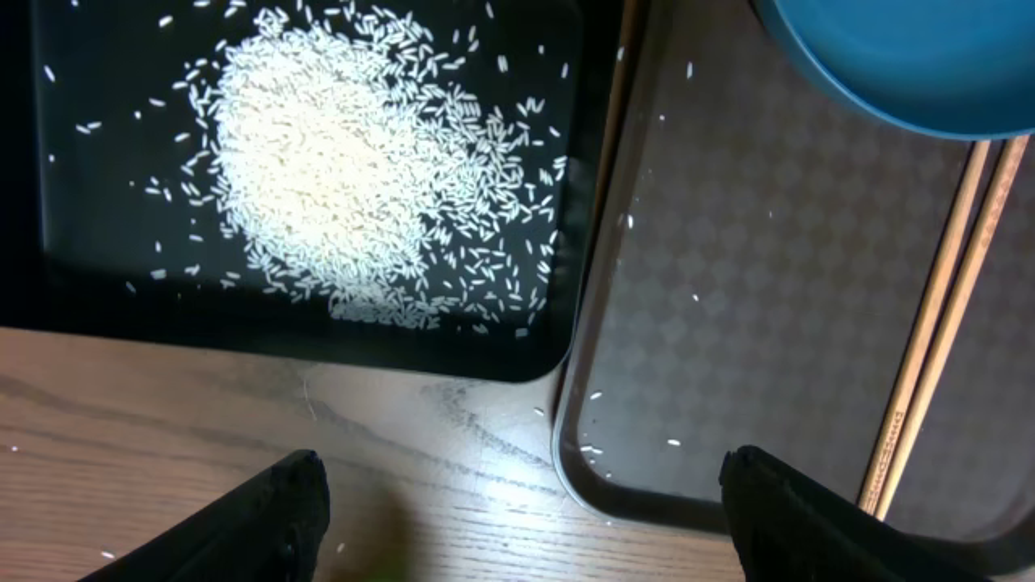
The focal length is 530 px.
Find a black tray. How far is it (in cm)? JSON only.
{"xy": [781, 199], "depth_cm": 26.0}
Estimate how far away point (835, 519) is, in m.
0.066
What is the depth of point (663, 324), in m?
0.271
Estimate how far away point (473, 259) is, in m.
0.261
